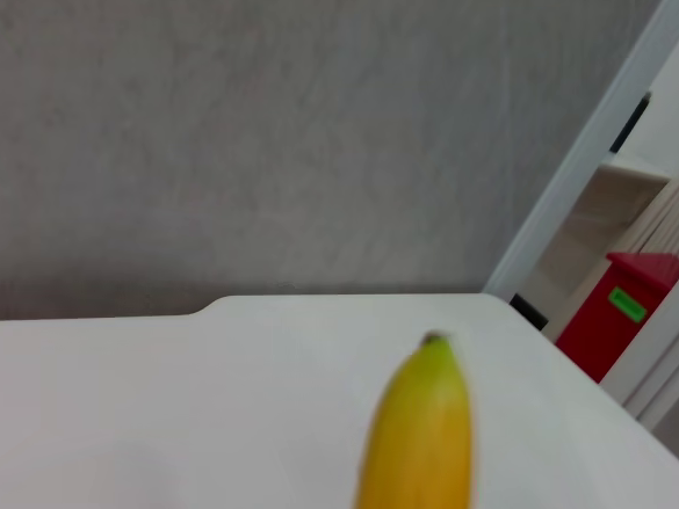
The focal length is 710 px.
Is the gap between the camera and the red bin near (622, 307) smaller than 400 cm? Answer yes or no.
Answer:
yes
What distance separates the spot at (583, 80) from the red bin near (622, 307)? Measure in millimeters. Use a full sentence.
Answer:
From the spot at (583, 80) to the red bin near (622, 307) it is 1676 mm.
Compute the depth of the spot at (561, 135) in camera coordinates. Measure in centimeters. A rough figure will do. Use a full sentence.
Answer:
The spot at (561, 135) sits 79 cm from the camera.
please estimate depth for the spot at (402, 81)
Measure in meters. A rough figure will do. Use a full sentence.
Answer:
Along the camera's viewing axis, the spot at (402, 81) is 0.60 m out.
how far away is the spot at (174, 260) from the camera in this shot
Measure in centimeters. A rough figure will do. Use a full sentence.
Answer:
The depth of the spot at (174, 260) is 58 cm.
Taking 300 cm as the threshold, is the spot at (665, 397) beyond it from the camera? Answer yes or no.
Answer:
no
